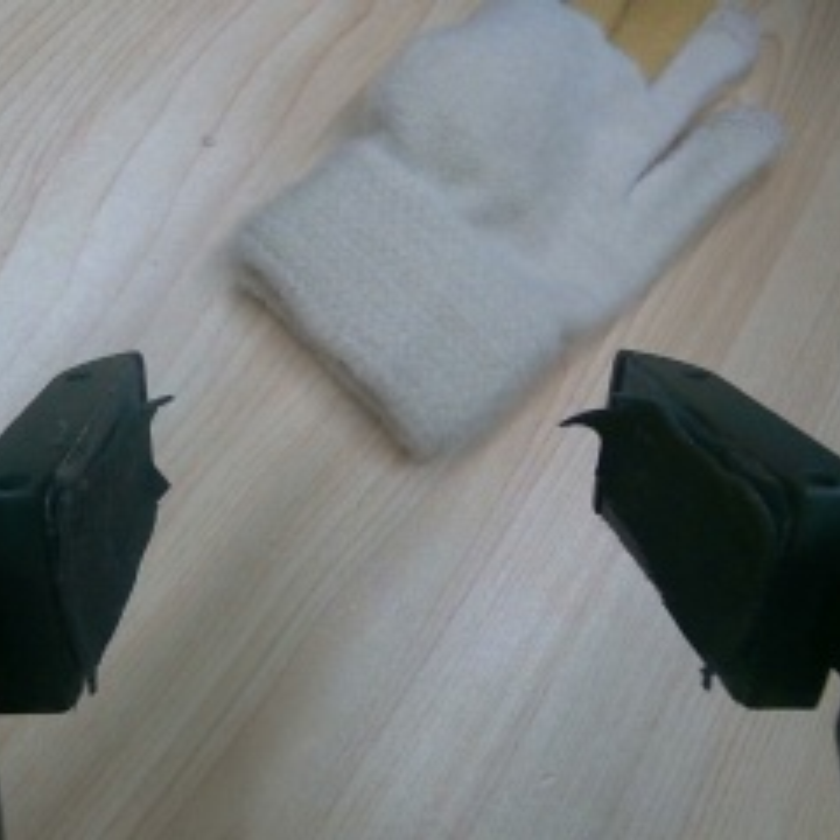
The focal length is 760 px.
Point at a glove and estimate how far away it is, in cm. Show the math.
Location: (488, 222)
Edges: (401, 56), (636, 291)
Size in pixels = sqrt((636 - 401)**2 + (291 - 56)**2) = 332 px
Physical size ~ 9.2 cm
Distance from the camera = focal length * physical size / size in pixels = 760 * 9.2 / 332 = 21.1 cm
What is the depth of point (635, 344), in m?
0.211
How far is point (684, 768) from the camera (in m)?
0.176
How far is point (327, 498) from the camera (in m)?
0.182
